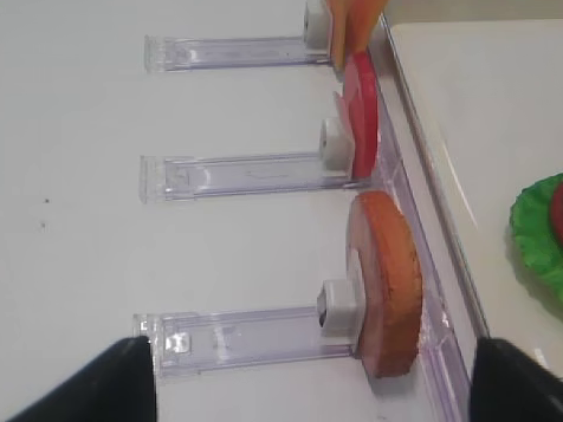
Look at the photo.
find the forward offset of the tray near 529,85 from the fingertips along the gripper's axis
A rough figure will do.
39 cm

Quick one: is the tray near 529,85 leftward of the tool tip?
no

